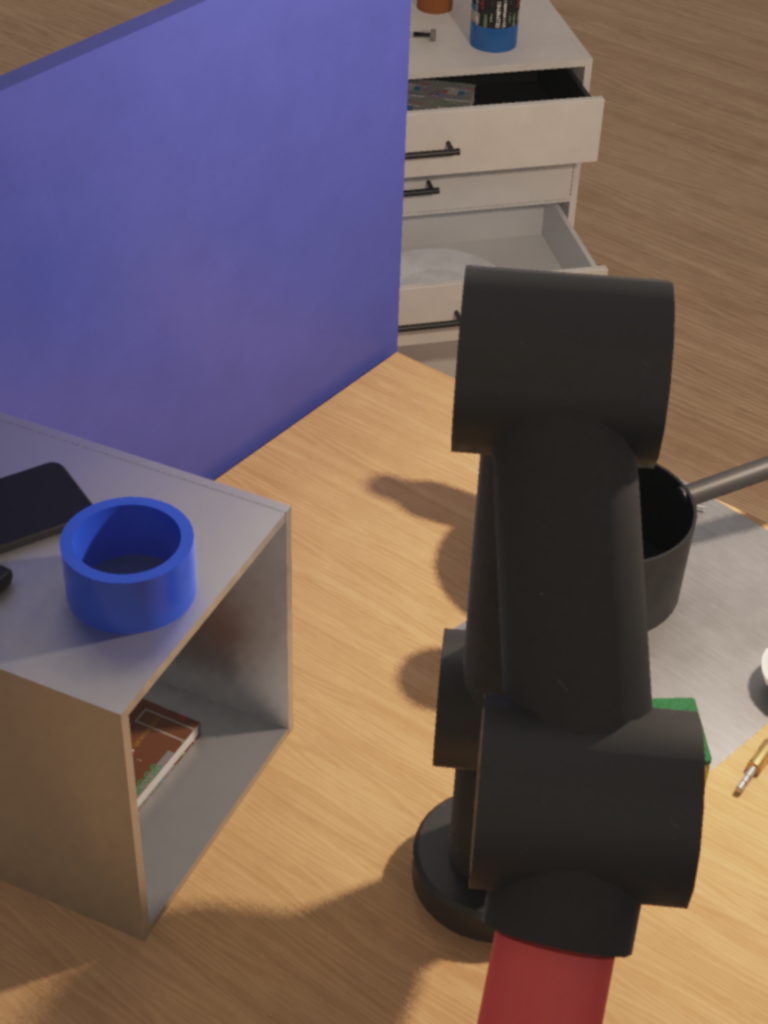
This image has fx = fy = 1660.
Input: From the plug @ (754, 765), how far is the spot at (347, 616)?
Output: ~0.39 metres.
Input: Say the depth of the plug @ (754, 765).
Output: ~1.40 metres.
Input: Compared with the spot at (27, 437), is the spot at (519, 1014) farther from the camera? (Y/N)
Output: N.
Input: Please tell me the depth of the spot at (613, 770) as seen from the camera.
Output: ~0.80 metres.
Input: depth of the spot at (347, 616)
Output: ~1.55 metres.
